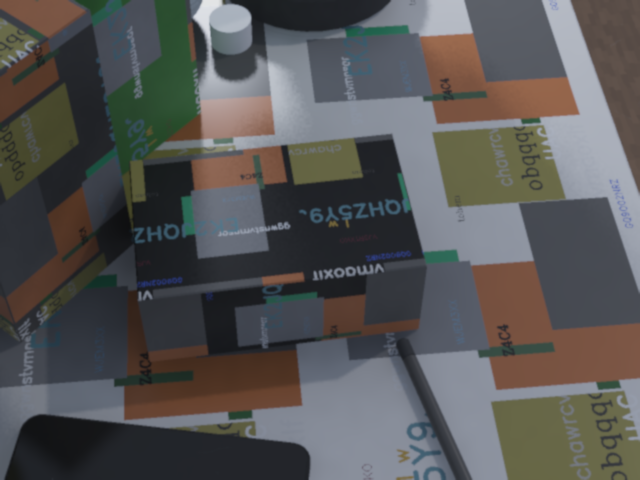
**Question:** closer to camera: the point at x=224, y=233 or the cylinder at x=230, y=29?
A) the point at x=224, y=233
B) the cylinder at x=230, y=29
**Answer:** A

**Question:** Estimate, in the real 3D scene, the distance from the box at x=274, y=247 to the cylinder at x=230, y=29.
A) 0.037 metres
B) 0.069 metres
C) 0.236 metres
D) 0.128 metres
**Answer:** C

**Question:** Does the box at x=274, y=247 appear deeper in the image than the point at x=302, y=120?
A) No
B) Yes
**Answer:** A

**Question:** Say the depth of the point at x=294, y=443.
A) 0.625 metres
B) 0.203 metres
C) 0.356 metres
D) 1.095 metres
**Answer:** A

**Question:** How far apart are the point at x=224, y=233 and the point at x=578, y=465 in real space, point to point?
A) 0.234 metres
B) 0.157 metres
**Answer:** A

